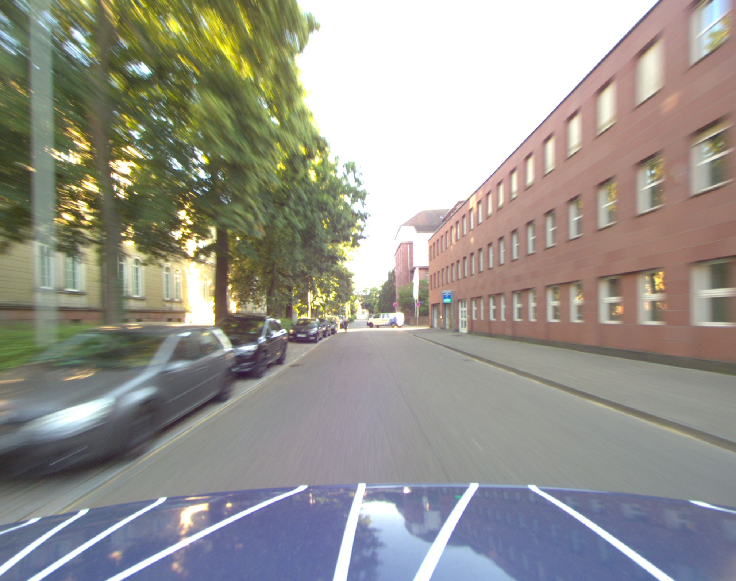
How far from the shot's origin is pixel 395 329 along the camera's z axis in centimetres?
3663

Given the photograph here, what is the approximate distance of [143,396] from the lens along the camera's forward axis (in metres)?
3.72

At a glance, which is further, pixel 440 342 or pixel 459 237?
pixel 459 237

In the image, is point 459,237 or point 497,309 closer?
point 497,309

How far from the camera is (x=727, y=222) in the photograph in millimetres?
7269

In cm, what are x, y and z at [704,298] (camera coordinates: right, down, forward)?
(778, 20, 783)

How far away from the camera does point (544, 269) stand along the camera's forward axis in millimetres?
14084

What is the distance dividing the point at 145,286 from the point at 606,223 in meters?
32.0

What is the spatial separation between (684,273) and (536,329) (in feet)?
22.2

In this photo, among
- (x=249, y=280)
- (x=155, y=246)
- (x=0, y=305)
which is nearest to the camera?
(x=155, y=246)

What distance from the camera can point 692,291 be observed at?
7.93 m

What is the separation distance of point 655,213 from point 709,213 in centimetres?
165

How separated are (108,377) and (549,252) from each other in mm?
14618

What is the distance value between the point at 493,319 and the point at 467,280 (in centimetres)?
457

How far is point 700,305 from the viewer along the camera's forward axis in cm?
789

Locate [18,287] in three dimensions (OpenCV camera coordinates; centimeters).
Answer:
(-1874, -11, 1757)

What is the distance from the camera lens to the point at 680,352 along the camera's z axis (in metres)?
8.09

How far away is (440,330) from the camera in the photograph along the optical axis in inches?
1162

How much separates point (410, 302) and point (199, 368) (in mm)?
46918

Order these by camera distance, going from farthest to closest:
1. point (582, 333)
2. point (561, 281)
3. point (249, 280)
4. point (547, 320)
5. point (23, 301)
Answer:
point (249, 280) > point (23, 301) > point (547, 320) > point (561, 281) > point (582, 333)

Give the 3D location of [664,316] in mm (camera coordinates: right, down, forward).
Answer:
(7561, 699, 8575)

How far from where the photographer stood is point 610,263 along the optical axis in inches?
412

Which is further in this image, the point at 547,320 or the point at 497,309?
the point at 497,309
